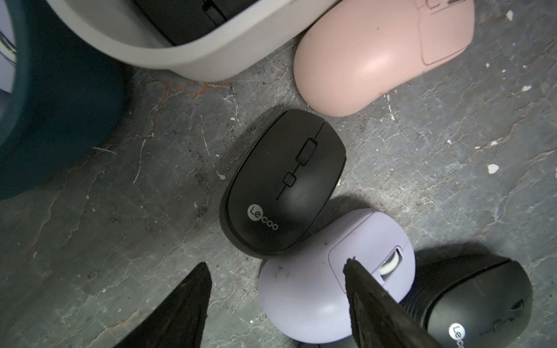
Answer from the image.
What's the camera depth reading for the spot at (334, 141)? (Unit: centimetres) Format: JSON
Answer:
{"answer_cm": 12.6}
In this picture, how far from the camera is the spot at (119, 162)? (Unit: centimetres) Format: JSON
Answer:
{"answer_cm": 14.4}
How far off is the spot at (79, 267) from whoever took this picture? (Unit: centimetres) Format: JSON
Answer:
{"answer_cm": 15.2}
